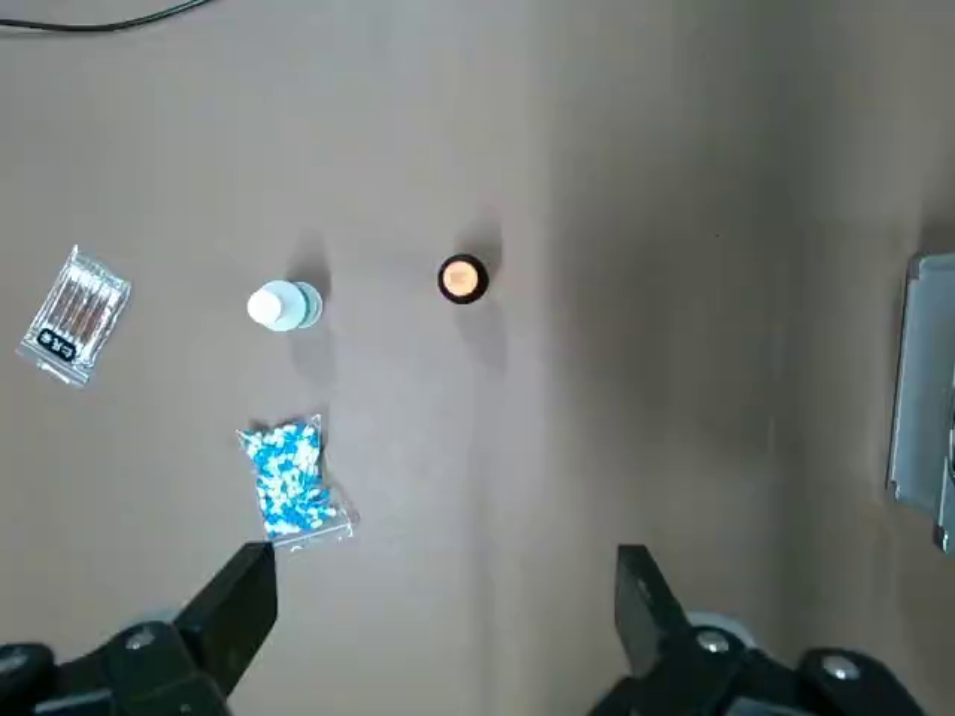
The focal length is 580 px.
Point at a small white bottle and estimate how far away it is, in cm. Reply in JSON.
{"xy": [284, 306], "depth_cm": 50.6}
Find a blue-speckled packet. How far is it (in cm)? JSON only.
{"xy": [303, 507], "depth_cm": 60.8}
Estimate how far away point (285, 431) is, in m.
0.596
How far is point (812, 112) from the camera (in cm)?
55.5
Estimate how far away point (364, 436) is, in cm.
60.3
